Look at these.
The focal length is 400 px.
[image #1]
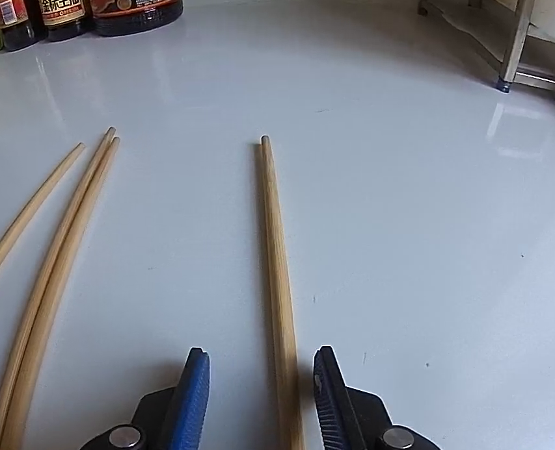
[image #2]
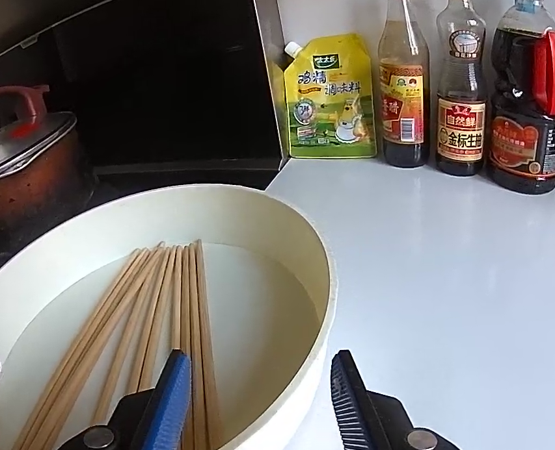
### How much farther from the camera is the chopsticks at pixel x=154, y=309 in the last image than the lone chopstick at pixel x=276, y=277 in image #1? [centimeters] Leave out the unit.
15.0

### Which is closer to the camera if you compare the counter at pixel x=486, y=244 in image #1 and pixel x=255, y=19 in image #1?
counter at pixel x=486, y=244 in image #1

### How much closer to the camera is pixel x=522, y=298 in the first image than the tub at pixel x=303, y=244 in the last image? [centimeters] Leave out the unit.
14.0

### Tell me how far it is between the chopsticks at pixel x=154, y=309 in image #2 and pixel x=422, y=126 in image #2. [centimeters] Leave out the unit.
38.3

